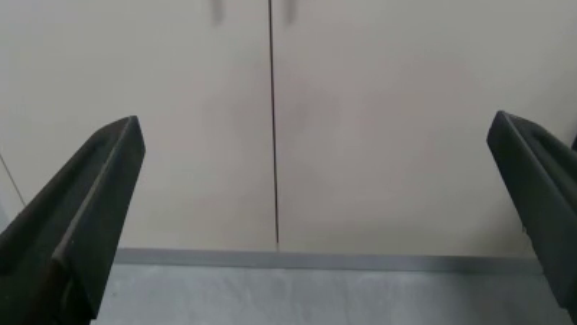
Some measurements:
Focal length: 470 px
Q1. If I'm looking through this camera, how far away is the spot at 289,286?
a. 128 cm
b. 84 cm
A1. b

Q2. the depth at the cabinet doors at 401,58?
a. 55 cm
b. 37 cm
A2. a

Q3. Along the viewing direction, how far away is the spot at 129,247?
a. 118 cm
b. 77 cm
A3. b

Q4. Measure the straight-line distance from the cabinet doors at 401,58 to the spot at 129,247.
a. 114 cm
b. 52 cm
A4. b

